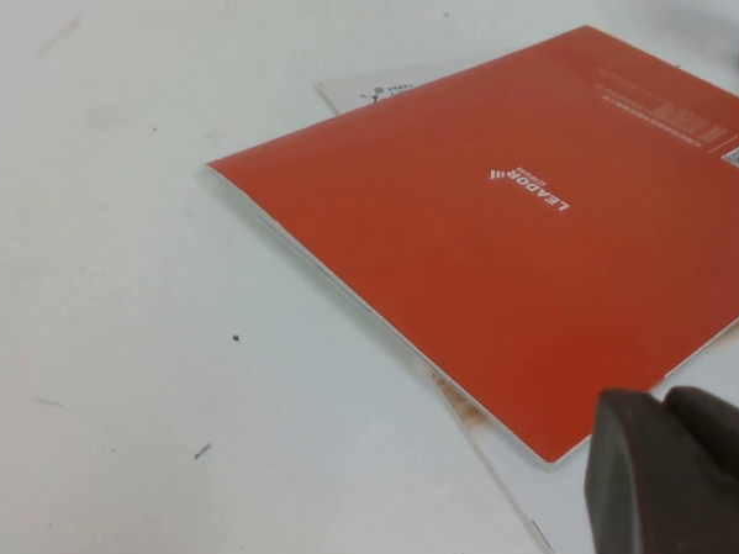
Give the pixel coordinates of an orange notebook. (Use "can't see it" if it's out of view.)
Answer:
(536, 239)
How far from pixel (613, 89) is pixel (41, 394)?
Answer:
34.3 cm
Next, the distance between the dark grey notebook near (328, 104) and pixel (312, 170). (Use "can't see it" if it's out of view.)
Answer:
can't see it
